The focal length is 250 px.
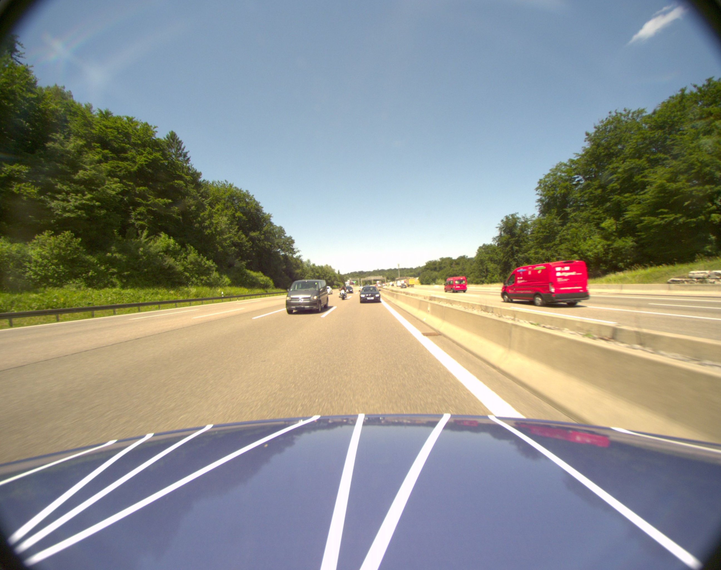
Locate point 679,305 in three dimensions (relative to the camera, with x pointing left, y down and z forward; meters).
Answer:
(-16.62, 0.94, 13.26)

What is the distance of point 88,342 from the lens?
28.4ft

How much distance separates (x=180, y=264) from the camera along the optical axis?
33419 mm

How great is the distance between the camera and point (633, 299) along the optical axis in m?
10.3

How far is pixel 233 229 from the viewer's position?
57906mm

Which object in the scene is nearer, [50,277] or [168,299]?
[50,277]

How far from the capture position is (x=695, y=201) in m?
24.9

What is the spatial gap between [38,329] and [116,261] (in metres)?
15.8

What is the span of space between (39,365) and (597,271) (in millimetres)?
18399

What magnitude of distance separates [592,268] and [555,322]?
3.72m

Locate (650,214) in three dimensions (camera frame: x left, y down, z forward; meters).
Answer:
(-32.23, -8.18, 28.30)

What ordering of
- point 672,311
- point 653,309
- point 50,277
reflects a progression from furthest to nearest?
1. point 50,277
2. point 653,309
3. point 672,311

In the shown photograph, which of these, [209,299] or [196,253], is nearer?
[209,299]

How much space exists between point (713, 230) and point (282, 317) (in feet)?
136

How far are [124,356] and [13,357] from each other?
125 inches

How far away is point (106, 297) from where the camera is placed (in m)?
21.8

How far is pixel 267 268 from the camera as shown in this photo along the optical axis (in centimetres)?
7467

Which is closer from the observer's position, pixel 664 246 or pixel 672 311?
pixel 672 311

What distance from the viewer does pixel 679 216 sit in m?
25.5

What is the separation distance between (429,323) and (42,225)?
32029 millimetres

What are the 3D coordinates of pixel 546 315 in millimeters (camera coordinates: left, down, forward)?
(-8335, 1260, 11453)

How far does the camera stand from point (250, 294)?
3926 cm

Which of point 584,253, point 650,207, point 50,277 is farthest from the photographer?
point 584,253
